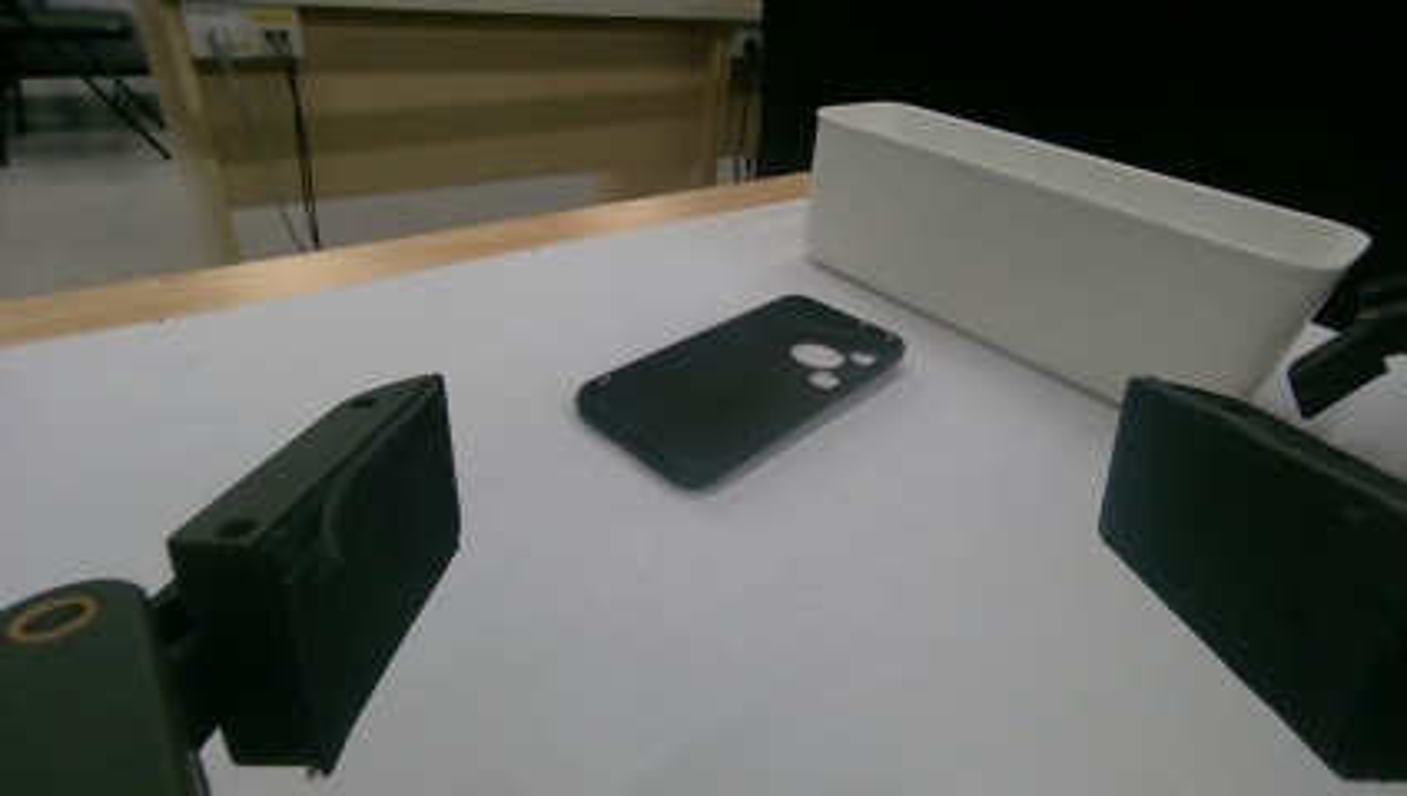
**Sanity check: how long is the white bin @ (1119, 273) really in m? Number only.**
0.259

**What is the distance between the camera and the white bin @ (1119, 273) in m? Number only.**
0.341

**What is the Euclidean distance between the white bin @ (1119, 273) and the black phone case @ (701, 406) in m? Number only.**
0.209

